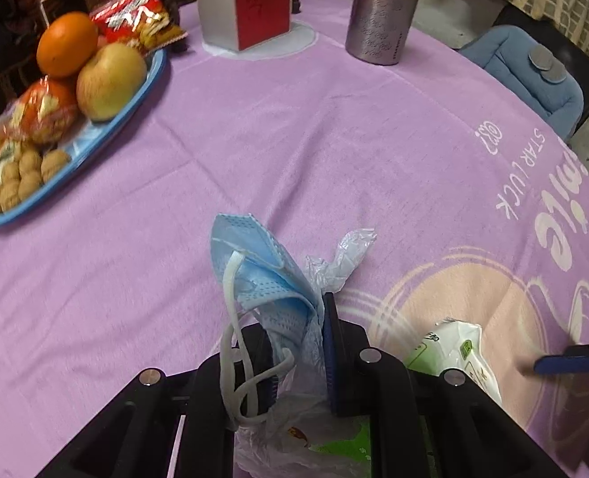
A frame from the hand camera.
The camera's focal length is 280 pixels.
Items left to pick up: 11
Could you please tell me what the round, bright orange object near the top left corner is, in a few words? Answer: An orange fruit
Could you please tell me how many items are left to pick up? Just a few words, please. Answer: 11 items
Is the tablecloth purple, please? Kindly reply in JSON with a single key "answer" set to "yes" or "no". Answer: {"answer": "yes"}
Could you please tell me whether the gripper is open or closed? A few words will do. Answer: Closed on some items
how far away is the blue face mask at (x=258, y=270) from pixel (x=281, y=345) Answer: approx. 2.5 centimetres
